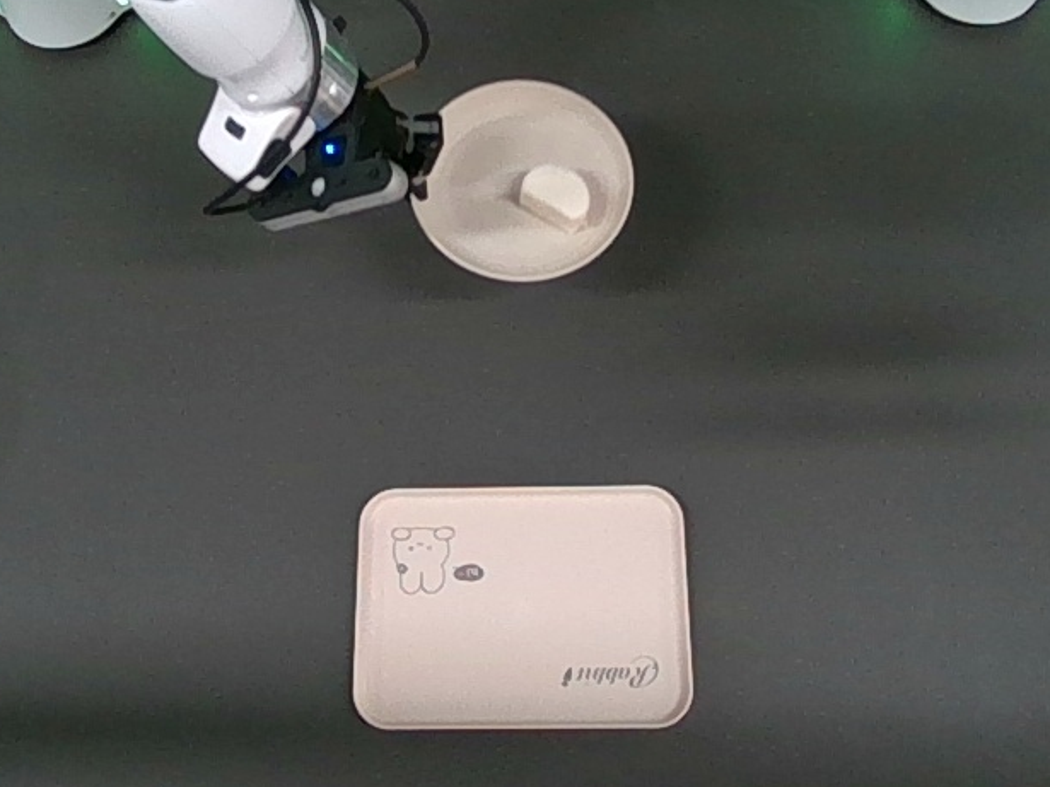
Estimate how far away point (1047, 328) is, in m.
1.096
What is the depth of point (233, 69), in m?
0.718
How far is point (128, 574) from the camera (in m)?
1.056
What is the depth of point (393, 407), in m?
1.103
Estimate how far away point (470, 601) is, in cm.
103.2
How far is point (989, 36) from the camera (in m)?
1.218
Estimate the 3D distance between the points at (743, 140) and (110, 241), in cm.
68.2
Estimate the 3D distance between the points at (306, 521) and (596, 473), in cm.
28.2
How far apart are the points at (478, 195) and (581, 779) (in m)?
0.523
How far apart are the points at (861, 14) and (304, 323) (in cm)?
70.3
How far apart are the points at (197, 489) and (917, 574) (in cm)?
68.3
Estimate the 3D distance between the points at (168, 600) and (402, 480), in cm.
24.5
